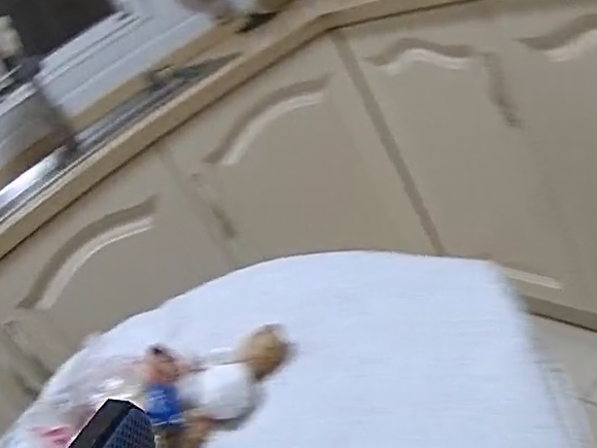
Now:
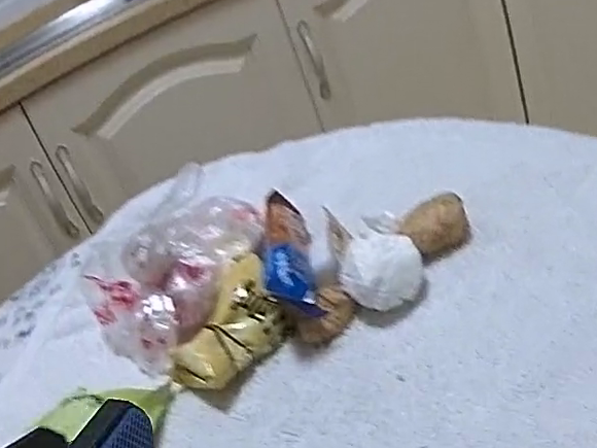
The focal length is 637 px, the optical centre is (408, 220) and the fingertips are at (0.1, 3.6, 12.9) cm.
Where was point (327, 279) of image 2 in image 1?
[191, 404]
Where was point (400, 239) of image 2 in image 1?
[234, 366]
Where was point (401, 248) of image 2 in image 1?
[234, 373]
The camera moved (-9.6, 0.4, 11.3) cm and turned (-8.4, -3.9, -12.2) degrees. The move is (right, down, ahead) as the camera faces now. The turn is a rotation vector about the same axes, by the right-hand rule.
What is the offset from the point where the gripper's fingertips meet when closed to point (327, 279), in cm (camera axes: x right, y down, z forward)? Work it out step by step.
Same point in image 1: (191, 404)
Lens distortion: too large to triangulate
Depth ≈ 31.4 cm
Right of the camera = (x - centre x) × depth / focal length = (327 - 408) × 31.4 / 637 = -4.0 cm
Down from the camera = (y - centre y) × depth / focal length = (279 - 220) × 31.4 / 637 = 2.9 cm
Offset = (right, down, depth) - fingertips = (-4.0, 2.9, 31.4) - (0.1, 3.6, 12.9) = (-4.1, -0.7, 18.5) cm
Between the fingers? no
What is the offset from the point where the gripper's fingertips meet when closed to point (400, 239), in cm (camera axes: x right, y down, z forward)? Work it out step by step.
Same point in image 1: (234, 366)
Lens distortion: too large to triangulate
Depth ≈ 30.5 cm
Right of the camera = (x - centre x) × depth / focal length = (400 - 408) × 30.5 / 637 = -0.4 cm
Down from the camera = (y - centre y) × depth / focal length = (239 - 220) × 30.5 / 637 = 0.9 cm
Offset = (right, down, depth) - fingertips = (-0.4, 0.9, 30.5) - (0.1, 3.6, 12.9) = (-0.5, -2.7, 17.6) cm
Between the fingers? no
